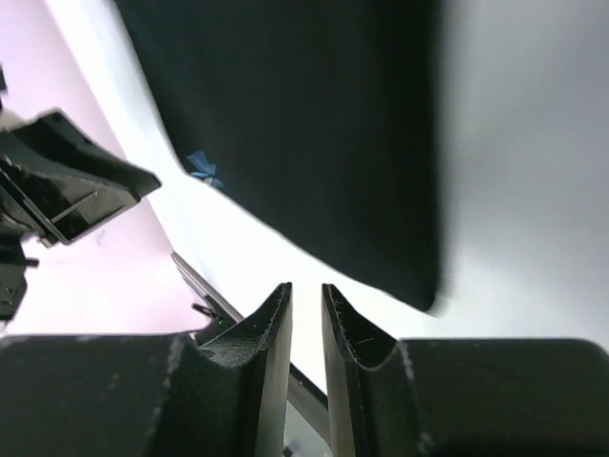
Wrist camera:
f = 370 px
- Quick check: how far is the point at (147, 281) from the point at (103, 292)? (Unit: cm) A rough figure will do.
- It's about 10 cm.
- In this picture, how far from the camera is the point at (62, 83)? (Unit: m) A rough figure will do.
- Roughly 0.65 m from the viewpoint.
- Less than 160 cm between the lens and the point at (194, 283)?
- yes
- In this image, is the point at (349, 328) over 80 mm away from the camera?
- yes
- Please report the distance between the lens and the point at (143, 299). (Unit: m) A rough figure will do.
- The depth is 0.92 m.
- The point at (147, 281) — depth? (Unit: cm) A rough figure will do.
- Somewhere near 92 cm.
